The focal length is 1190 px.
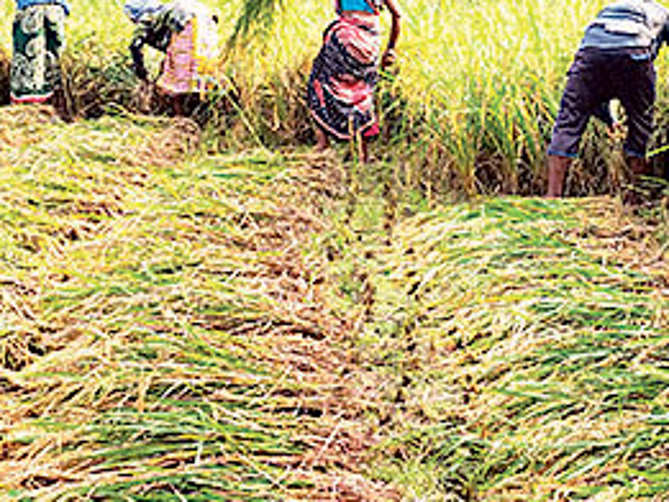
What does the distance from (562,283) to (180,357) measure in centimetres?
115

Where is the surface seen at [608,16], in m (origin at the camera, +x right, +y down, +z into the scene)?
(0.97, -0.83, 4.21)

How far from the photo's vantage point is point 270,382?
118 inches

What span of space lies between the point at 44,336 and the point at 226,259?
69cm

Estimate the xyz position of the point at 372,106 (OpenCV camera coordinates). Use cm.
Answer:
(17, -65, 530)

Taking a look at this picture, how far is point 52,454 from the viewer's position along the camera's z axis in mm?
2733

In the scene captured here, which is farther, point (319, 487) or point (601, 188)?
point (601, 188)

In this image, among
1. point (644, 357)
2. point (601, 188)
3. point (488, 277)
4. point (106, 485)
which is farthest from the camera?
point (601, 188)

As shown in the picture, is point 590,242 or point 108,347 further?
point 590,242

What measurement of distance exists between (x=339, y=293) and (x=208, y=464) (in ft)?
4.13

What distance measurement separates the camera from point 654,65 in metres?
4.42

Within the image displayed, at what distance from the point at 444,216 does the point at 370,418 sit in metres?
1.48

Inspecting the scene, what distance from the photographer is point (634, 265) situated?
12.2 feet

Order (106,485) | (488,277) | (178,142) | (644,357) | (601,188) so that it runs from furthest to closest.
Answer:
(178,142)
(601,188)
(488,277)
(644,357)
(106,485)

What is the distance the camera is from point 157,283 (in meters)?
3.59

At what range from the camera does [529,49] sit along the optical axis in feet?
16.1

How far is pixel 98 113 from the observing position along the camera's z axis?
253 inches

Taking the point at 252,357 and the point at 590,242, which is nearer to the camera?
the point at 252,357

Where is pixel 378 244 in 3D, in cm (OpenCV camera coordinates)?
(15, -2, 424)

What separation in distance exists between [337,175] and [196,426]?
2.41 metres

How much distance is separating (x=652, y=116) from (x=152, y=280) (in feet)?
6.36

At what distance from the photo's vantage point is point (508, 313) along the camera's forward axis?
3345mm

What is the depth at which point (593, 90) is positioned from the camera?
4.25m
